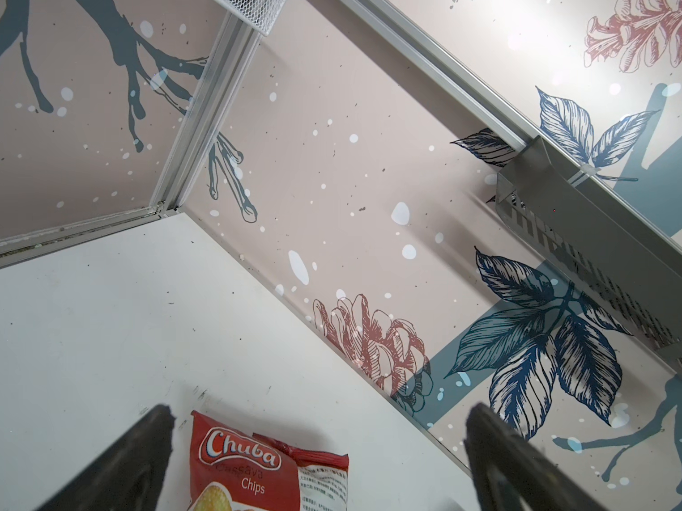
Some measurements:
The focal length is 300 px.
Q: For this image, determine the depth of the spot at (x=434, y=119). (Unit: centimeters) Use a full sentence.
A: The camera sees the spot at (x=434, y=119) at a depth of 44.2 centimeters.
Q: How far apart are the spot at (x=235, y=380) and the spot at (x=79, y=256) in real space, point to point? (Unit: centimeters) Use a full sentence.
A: The vector from the spot at (x=235, y=380) to the spot at (x=79, y=256) has a length of 23.8 centimeters.
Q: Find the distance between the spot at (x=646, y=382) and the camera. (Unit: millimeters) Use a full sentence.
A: Looking through the camera, the spot at (x=646, y=382) is about 490 millimeters away.
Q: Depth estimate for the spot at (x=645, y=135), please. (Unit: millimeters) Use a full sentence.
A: In camera coordinates, the spot at (x=645, y=135) has a depth of 401 millimeters.
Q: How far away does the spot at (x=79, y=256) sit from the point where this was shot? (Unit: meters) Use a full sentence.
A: The camera is separated from the spot at (x=79, y=256) by 0.344 meters.
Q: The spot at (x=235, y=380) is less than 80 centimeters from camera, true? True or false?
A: True
